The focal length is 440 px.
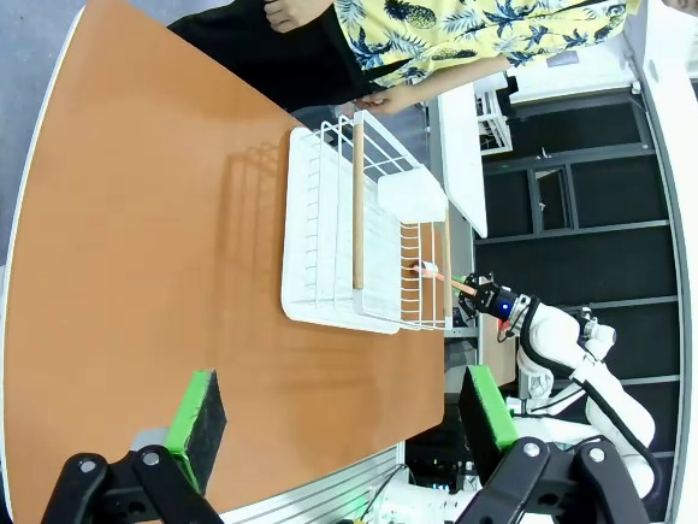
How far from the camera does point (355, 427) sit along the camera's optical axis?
78.5 cm

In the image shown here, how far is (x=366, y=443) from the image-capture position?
0.820m

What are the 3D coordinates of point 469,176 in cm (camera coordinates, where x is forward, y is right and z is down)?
(170.1, 49.1, -34.5)

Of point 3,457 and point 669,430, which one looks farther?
point 669,430

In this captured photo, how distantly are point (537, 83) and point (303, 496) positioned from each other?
15.257 feet

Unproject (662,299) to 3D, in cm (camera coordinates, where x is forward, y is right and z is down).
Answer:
(342.1, 300.9, 36.2)

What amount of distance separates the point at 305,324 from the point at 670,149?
4.293 metres

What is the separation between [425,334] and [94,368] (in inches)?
36.52

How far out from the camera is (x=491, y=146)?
4.277 meters

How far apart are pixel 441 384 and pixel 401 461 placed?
260 millimetres

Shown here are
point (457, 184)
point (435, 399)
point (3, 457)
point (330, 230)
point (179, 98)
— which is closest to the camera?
point (3, 457)

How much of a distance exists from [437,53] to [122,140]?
0.629m

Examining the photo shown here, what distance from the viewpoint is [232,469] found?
50.1 cm

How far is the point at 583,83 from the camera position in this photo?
3879 millimetres

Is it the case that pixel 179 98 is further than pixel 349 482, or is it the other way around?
pixel 349 482

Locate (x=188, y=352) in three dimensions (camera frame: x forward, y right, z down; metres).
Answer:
(0.464, -0.181, 0.103)

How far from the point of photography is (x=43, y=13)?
1.015 m

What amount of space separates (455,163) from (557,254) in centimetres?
306.8

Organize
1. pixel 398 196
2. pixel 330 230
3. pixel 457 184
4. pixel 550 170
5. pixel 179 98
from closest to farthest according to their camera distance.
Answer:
pixel 179 98 → pixel 330 230 → pixel 398 196 → pixel 457 184 → pixel 550 170

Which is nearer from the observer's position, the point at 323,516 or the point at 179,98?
the point at 179,98

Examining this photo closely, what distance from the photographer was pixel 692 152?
3168 mm

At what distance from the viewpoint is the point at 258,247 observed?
592 mm

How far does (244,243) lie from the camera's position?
0.567 m
